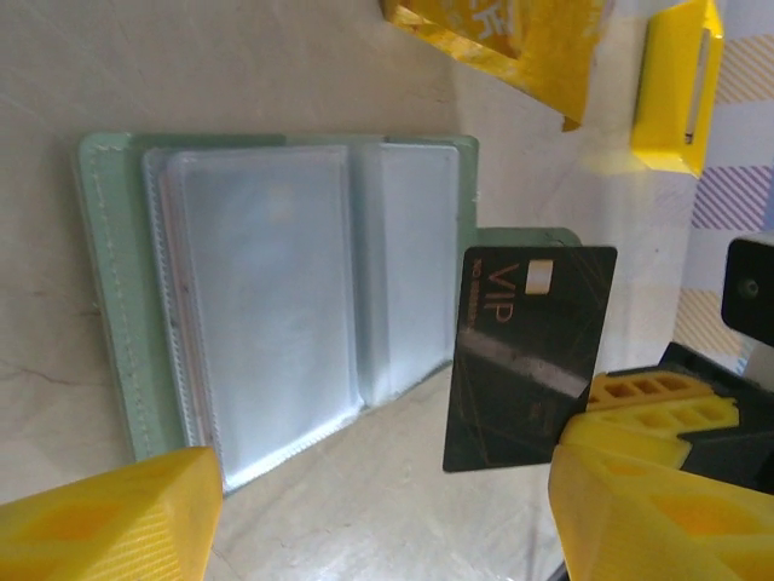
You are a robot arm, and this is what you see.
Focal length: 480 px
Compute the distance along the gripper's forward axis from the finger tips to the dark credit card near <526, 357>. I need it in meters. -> ~0.070 m.
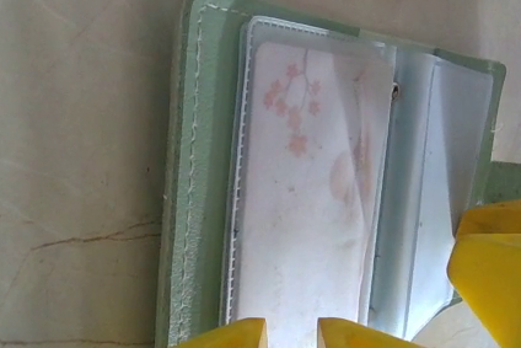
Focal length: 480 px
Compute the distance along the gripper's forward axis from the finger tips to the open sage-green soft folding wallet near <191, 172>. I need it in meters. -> ~0.008 m.
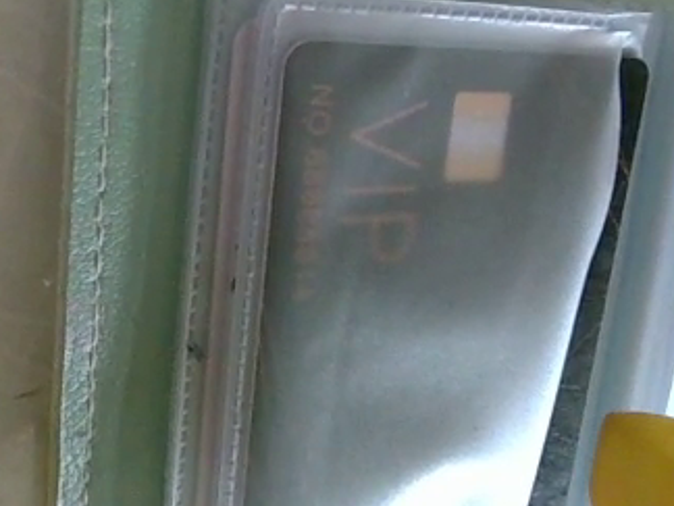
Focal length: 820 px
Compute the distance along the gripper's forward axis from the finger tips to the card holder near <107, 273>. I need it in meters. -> ~0.009 m.
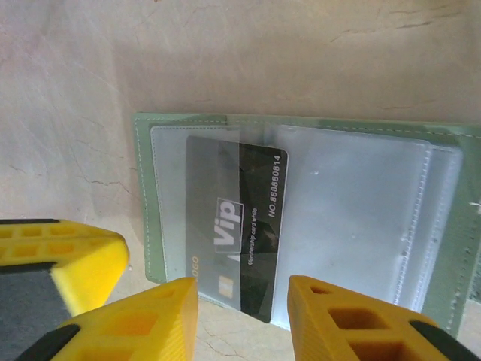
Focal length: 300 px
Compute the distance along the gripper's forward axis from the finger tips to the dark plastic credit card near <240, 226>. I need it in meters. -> ~0.048 m.
